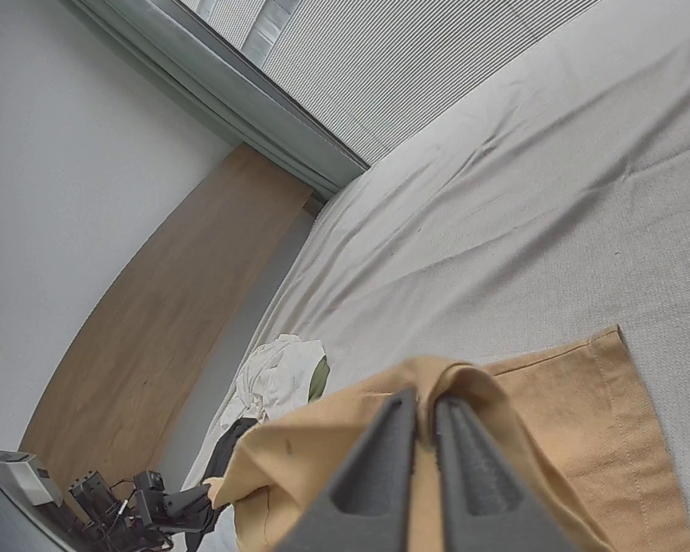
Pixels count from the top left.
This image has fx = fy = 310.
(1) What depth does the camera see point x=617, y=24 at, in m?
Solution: It's roughly 0.308 metres from the lens.
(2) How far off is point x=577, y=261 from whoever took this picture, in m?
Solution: 0.220 metres or so.
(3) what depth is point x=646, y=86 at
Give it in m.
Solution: About 0.212 metres from the camera.
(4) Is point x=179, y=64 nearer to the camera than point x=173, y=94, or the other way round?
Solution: Point x=179, y=64 sits closer.
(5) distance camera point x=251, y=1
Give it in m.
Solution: Around 0.940 metres.
